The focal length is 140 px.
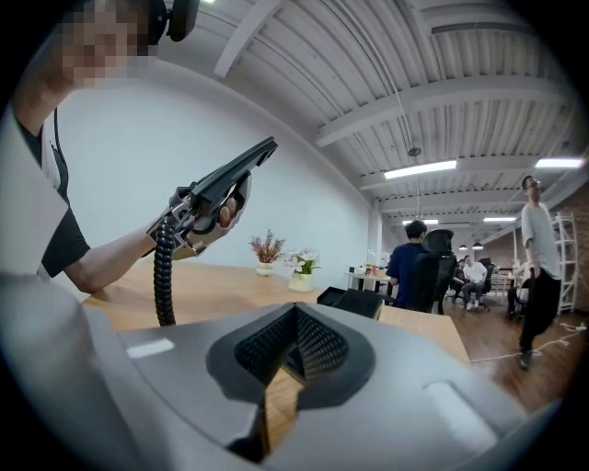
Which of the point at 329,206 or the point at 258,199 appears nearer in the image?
the point at 258,199

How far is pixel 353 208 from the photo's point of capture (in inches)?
122.01

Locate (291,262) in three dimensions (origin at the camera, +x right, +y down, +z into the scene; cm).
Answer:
(-1.9, 11.4, 57.1)

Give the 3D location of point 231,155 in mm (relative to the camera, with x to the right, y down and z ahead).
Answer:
(-671, -830, 1261)

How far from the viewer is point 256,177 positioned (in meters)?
1.468

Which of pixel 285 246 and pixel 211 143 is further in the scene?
pixel 285 246

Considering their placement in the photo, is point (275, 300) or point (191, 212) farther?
point (275, 300)

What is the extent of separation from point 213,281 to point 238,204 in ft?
1.527

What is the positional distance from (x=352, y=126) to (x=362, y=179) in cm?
180.9

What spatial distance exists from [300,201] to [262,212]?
0.632 meters

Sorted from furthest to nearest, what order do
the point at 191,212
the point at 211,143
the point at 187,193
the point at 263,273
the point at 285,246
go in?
the point at 285,246
the point at 211,143
the point at 263,273
the point at 187,193
the point at 191,212

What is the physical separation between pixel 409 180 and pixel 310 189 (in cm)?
248.7

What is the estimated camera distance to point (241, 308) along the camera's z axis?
329mm

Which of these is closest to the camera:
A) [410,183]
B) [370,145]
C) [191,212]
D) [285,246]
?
[191,212]

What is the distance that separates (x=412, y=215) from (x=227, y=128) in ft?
18.754

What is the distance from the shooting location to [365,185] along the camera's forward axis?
3.060 metres

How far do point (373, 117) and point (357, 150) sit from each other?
106.8cm

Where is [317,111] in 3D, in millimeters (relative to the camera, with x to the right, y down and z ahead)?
(338, -1884, 1691)

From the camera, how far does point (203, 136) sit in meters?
1.052

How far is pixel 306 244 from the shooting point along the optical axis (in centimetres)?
202.4

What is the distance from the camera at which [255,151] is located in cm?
18.5

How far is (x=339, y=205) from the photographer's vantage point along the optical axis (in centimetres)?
265.1

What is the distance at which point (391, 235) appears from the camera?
4410 millimetres
